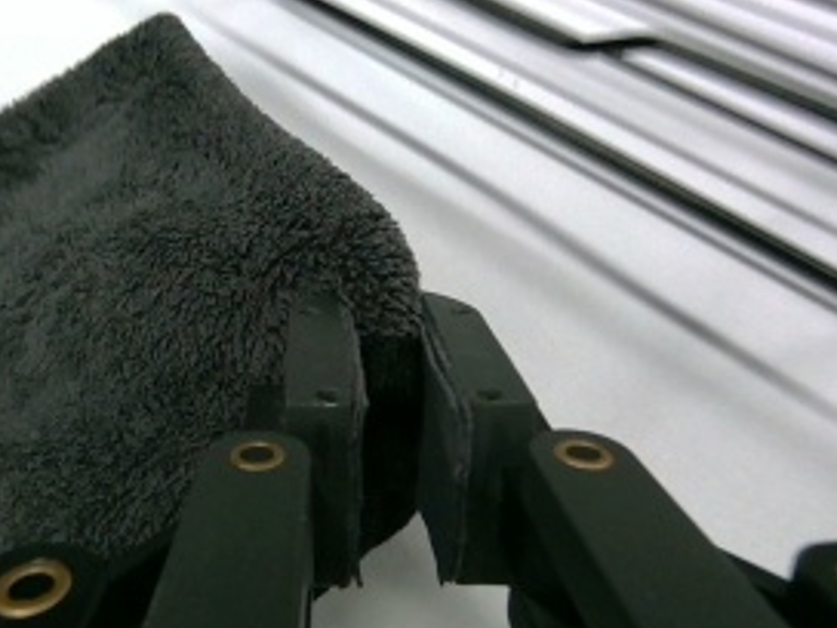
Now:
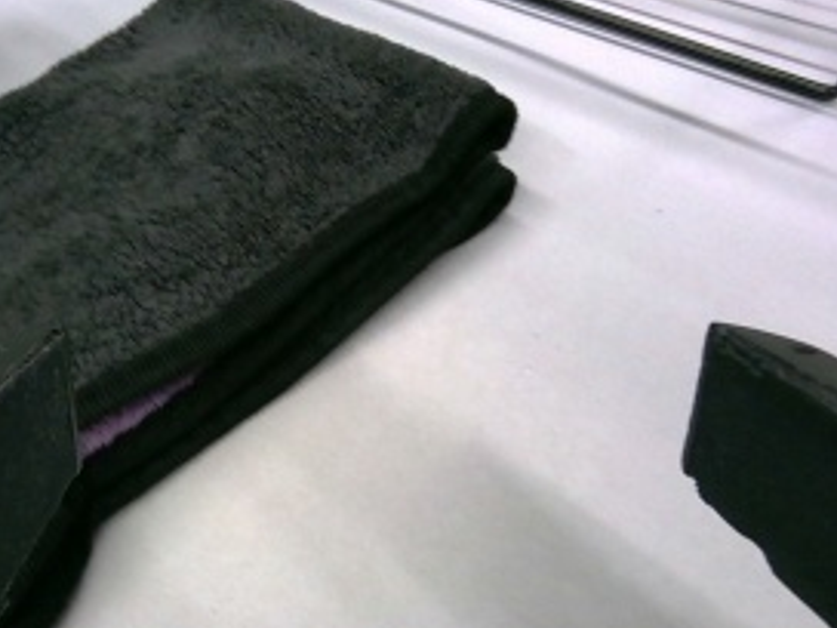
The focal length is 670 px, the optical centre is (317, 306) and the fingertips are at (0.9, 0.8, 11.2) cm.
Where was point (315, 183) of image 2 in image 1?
[182, 434]
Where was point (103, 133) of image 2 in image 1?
out of view
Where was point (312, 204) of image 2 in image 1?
[174, 473]
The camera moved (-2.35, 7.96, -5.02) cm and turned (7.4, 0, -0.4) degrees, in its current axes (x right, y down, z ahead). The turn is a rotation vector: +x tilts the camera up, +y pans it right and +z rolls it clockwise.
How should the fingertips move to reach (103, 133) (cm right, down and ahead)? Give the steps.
Same point in image 1: out of view, so can't triangulate
Depth ≈ 19.8 cm
Right of the camera = (x − centre x) × depth ÷ focal length = (103 − 317) × 19.8 ÷ 670 = -6.3 cm
Down from the camera = (y − centre y) × depth ÷ focal length = (133 − 306) × 19.8 ÷ 670 = -5.1 cm
Offset = (right, down, depth) − fingertips = (-6.3, -5.1, 19.8) − (0.9, 0.8, 11.2) = (-7.2, -5.9, 8.6) cm
Between the fingers? no
